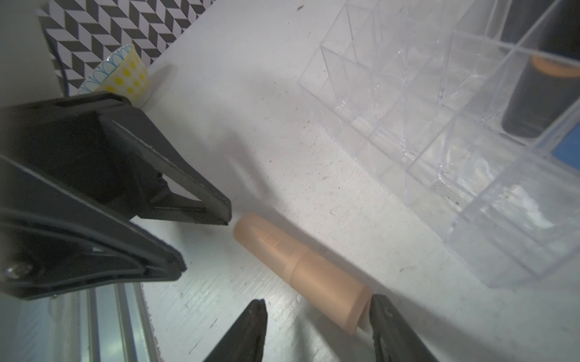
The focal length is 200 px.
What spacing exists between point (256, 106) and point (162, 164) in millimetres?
129

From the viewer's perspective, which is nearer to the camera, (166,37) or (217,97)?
(217,97)

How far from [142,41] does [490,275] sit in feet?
2.171

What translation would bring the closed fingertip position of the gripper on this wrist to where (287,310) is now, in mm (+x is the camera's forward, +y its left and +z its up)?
(17, 11, -12)

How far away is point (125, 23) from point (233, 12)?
23.7 centimetres

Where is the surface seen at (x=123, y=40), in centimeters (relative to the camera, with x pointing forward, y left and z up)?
(42.7, 38.8, 29.5)

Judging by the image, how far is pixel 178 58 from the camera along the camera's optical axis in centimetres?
39.1

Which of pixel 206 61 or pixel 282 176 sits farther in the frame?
pixel 206 61

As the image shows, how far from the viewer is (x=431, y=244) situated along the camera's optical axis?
0.335ft

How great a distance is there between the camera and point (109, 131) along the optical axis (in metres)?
0.108

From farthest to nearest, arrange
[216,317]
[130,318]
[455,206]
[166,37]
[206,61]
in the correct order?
[166,37], [206,61], [130,318], [216,317], [455,206]

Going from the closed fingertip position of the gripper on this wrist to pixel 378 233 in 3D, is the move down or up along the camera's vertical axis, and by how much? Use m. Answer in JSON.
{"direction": "up", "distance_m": 0.028}

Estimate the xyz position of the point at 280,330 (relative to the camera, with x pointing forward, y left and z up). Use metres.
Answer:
(0.110, 0.014, -0.071)

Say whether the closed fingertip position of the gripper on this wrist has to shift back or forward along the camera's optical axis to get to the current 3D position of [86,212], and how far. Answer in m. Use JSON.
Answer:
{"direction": "back", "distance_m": 0.018}

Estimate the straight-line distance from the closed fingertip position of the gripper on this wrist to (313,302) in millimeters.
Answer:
5

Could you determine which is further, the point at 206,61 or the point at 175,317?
the point at 206,61

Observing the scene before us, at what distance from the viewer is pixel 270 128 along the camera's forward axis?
189 millimetres

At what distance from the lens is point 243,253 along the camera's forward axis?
139mm

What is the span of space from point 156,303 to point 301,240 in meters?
0.122

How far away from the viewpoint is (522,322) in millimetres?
79

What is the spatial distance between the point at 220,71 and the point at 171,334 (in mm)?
295

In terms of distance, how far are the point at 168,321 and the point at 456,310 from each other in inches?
6.84

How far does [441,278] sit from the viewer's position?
0.310 feet

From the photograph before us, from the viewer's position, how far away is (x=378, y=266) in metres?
0.106

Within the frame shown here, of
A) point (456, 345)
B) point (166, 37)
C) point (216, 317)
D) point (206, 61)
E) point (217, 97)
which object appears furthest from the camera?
point (166, 37)

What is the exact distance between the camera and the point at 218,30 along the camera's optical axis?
0.375 meters

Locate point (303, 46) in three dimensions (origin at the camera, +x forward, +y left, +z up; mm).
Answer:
(234, 4, 155)
